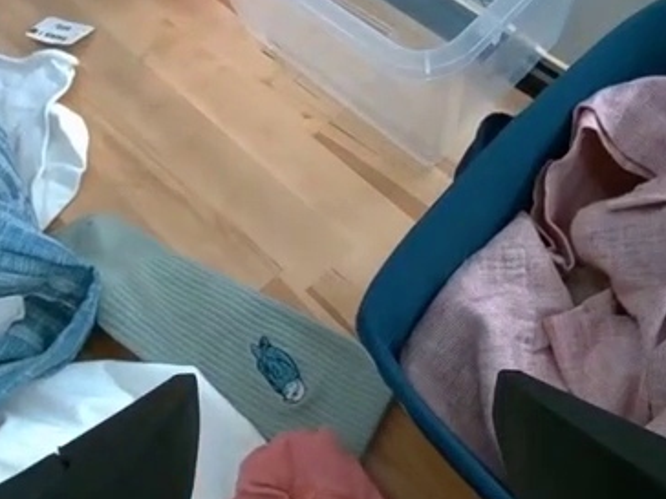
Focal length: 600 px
| end effector to the olive green cloth at pixel [225, 337] axial (centimetres) | 25.4 |
| side offset the olive green cloth at pixel [225, 337] (centimetres; count right as positive) | -6.0 |
| lateral move to align with the large pink cloth at pixel [655, 311] (centimetres; use signs: + is right) | 14.2 |
